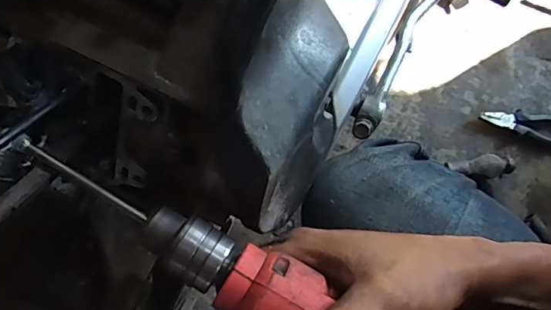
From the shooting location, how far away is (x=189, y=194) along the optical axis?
1.040ft

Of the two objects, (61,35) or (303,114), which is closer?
(303,114)

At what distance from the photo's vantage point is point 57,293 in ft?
1.39

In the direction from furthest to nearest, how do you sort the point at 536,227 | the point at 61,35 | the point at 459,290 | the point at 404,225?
the point at 536,227 → the point at 404,225 → the point at 61,35 → the point at 459,290

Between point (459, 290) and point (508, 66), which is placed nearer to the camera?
point (459, 290)

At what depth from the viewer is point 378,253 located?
0.26 m

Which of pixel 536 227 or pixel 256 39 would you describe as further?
pixel 536 227

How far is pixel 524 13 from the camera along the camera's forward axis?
84.5cm

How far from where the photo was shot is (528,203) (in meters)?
0.77

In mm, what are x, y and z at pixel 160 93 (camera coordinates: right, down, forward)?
(-67, -36, 275)

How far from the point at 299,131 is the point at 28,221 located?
0.29 m

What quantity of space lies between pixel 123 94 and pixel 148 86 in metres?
0.02

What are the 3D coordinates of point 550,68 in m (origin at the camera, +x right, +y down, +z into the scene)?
(0.468, -0.148, 0.821)

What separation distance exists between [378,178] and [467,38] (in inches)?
24.80

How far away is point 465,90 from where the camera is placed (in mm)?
809

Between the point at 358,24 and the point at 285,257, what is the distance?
200 mm

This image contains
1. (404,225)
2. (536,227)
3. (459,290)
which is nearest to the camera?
(459,290)

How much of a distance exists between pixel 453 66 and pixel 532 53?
0.438 feet

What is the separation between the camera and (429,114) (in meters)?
0.80

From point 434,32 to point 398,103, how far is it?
0.552 feet

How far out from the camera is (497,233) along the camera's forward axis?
0.37 metres

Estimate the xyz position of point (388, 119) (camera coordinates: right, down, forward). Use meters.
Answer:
(0.186, -0.059, 0.794)

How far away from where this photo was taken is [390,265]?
0.806ft
